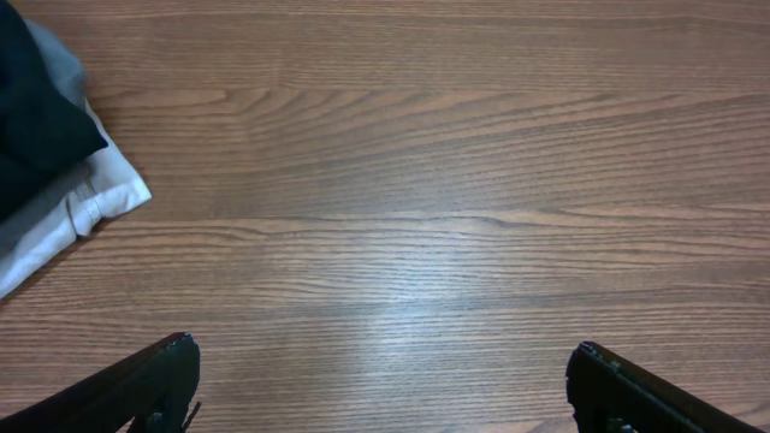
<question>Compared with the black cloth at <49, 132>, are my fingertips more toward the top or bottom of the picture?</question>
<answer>bottom</answer>
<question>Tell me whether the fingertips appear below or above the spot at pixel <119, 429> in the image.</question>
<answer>above</answer>
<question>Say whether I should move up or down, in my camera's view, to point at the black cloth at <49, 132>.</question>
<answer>up</answer>
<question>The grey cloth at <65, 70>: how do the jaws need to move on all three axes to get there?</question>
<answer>left by 21.7 centimetres; up by 4.6 centimetres; forward by 20.8 centimetres</answer>
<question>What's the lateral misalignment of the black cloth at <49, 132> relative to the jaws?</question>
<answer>left by 18.9 centimetres</answer>
